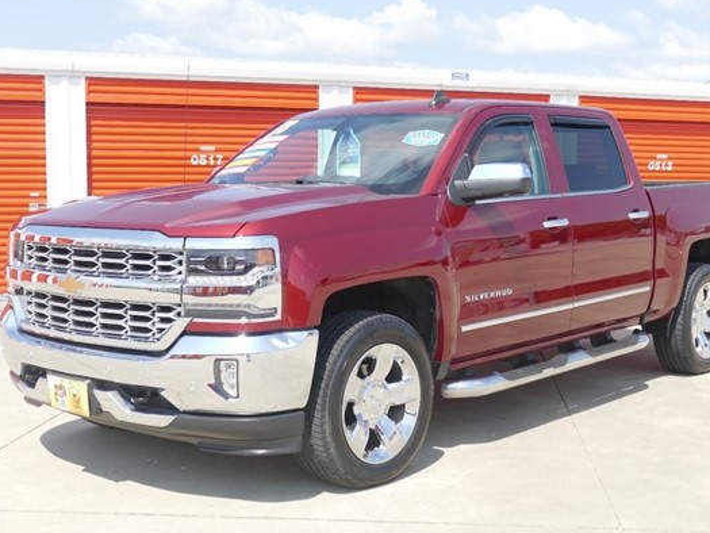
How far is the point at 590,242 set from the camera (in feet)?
18.8

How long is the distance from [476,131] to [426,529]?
7.64 feet

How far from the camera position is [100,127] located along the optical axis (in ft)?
37.1

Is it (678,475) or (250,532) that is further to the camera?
(678,475)

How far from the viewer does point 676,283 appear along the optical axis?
6.64 meters

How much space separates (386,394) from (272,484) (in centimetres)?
75

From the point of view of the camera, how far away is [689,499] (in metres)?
4.38

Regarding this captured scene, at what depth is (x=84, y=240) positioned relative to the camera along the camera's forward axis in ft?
14.1

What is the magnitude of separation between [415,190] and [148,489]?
2073 millimetres

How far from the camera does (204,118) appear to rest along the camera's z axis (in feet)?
38.3

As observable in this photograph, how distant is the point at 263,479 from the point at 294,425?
752 mm

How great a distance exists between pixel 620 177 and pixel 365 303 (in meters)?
2.45

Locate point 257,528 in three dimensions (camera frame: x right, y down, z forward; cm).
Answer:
(-43, 117, 403)

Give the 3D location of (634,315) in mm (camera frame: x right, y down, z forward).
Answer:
(1990, 351, 6359)

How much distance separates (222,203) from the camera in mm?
4370

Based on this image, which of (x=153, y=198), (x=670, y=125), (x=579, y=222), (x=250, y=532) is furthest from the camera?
(x=670, y=125)

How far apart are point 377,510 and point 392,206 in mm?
1499

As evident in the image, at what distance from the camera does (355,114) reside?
5720mm

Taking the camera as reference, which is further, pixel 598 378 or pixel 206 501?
pixel 598 378

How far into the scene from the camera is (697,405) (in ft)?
20.4

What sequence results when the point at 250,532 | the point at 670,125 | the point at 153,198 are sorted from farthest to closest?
the point at 670,125
the point at 153,198
the point at 250,532

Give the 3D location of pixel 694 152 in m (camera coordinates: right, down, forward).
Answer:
(5.21, -1.75, 13.70)

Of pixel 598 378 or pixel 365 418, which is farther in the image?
pixel 598 378
